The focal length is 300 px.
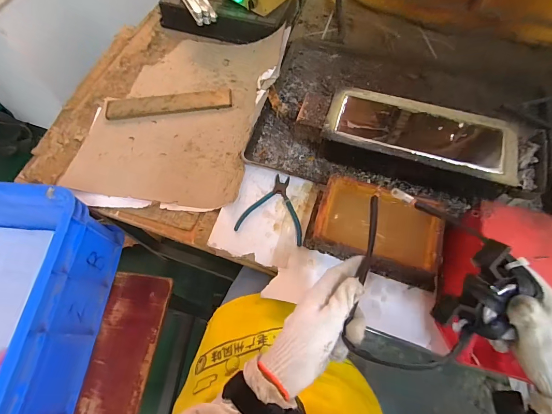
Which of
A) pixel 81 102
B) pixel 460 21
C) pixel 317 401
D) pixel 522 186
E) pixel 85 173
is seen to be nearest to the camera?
pixel 317 401

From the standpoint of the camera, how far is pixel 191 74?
79.2cm

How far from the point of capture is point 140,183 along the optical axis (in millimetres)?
668

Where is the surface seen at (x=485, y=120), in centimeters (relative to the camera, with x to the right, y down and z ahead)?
(39.6, -16.4, 56.8)

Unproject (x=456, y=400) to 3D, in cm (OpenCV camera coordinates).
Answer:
(72.2, 77.5, 120.2)

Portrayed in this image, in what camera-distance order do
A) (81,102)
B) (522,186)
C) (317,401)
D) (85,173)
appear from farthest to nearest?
(81,102) → (85,173) → (522,186) → (317,401)

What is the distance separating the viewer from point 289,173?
615 millimetres

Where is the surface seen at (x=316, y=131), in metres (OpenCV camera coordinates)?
(0.081, -0.151, 0.603)

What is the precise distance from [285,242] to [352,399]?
0.879ft

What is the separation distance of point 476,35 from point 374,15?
0.28 m

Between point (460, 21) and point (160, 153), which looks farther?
point (460, 21)

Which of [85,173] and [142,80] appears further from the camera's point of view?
[142,80]

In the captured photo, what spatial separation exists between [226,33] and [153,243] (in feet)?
2.77

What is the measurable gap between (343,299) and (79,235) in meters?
0.48

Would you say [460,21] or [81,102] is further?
[460,21]

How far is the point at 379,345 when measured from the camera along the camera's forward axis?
1214 mm

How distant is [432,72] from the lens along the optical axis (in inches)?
29.46

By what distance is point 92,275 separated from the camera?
1.991ft

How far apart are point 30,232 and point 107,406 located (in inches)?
17.87

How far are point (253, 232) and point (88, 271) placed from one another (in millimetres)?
335

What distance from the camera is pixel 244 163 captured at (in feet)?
2.06

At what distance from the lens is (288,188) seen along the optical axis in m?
0.61

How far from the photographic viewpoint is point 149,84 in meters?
0.78
